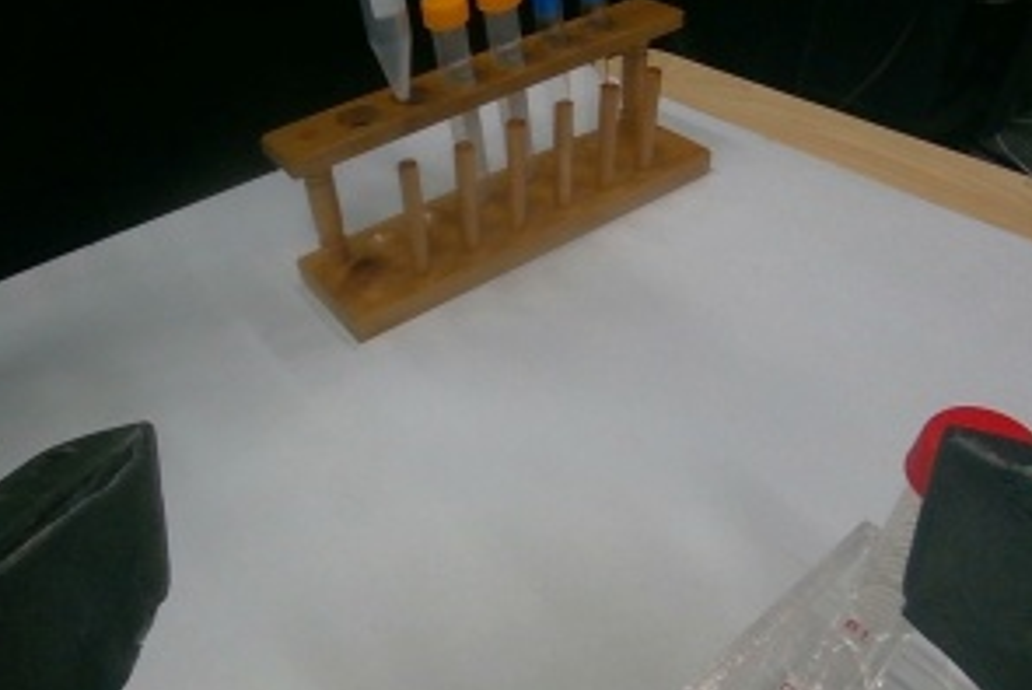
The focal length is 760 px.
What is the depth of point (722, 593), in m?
0.262
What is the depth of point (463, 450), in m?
0.319
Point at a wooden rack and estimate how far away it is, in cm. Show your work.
Pixel: (383, 271)
Endpoints: (321, 234), (655, 108)
Apparent size = sqrt((655 - 321)**2 + (234 - 108)**2) = 357 px
Actual size ~ 19.4 cm
Distance from the camera = focal length * actual size / apparent size = 760 * 19.4 / 357 = 41.3 cm
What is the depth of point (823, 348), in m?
0.340
